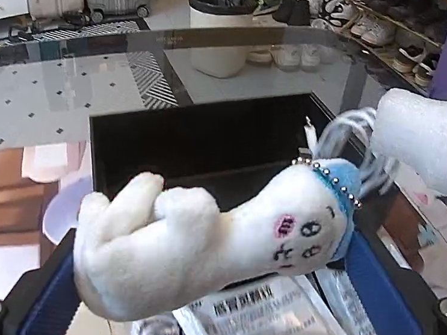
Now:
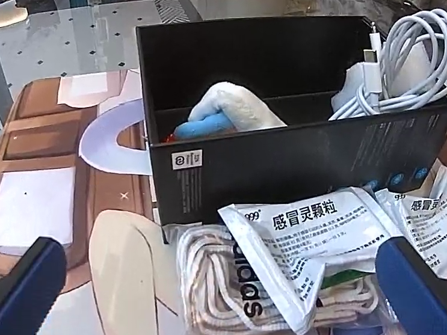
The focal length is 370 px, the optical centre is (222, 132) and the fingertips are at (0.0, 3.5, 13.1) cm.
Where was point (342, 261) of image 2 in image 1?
out of view
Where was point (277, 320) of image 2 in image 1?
out of view
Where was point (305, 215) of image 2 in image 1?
[244, 301]
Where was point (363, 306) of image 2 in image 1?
out of view
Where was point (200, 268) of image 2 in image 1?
out of view
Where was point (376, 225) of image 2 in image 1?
[309, 307]
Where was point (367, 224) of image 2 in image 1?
[301, 307]
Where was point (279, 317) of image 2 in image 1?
out of view
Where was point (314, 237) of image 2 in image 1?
[251, 321]
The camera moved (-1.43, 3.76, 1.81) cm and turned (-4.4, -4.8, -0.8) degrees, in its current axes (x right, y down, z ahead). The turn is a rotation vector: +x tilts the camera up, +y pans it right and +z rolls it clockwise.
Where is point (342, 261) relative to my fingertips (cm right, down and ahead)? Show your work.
In image 1: out of view, so can't triangulate
Depth by eye ≈ 14.4 cm
Right of the camera ≈ 5.1 cm
Down from the camera ≈ 5.4 cm
From the fingertips = (right, down, depth) − fingertips = (5.1, 5.4, 14.4) − (0.0, 3.5, 13.1) = (5.1, 1.9, 1.3) cm
Is that point where the fingertips would close? no
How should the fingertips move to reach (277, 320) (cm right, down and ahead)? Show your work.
In image 1: out of view, so can't triangulate
Depth by eye ≈ 14.5 cm
Right of the camera ≈ 2.4 cm
Down from the camera ≈ 8.2 cm
From the fingertips = (right, down, depth) − fingertips = (2.4, 8.2, 14.5) − (0.0, 3.5, 13.1) = (2.4, 4.7, 1.4) cm
Is that point where the fingertips would close? no
